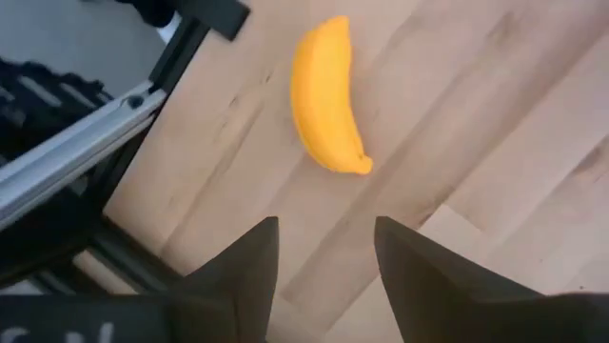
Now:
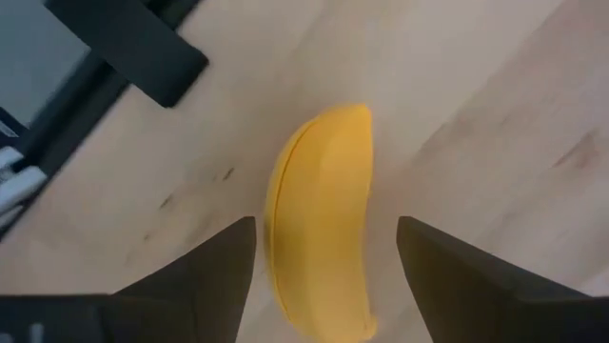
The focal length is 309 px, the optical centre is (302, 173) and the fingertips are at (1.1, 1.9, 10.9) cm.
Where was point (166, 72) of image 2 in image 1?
[228, 19]
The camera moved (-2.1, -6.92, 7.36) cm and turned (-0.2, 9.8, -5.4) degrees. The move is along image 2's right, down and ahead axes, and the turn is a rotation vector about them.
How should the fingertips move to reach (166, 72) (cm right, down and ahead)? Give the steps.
In image 1: (228, 19)
Lens distortion: small
Without the rotation = (228, 19) rotated by (0.2, -9.8, 5.4) degrees = (185, 0)
Parallax in y = 0 - 72 = -72 px
Pixels from centre = 0 - 173 = -173 px
Depth = (focal length · move down - pixels from centre · move ahead) / parallax = (309 · (-6.92) - (-173) · 7.36) / (-72) = (-2138.28 - (-1273.28)) / (-72) = -865 / (-72) = 12.0 cm
Right of the camera = (x - centre x) · depth / focal length = (166 - 302) · 12.0 / 309 = -5.3 cm
Down from the camera = (y - centre y) · depth / focal length = (72 - 173) · 12.0 / 309 = -3.9 cm
Offset = (right, down, depth) - fingertips = (-5.3, -3.9, 12.0) - (1.1, 1.9, 10.9) = (-6.4, -5.8, 1.1) cm
Is that point where the fingertips would close? no
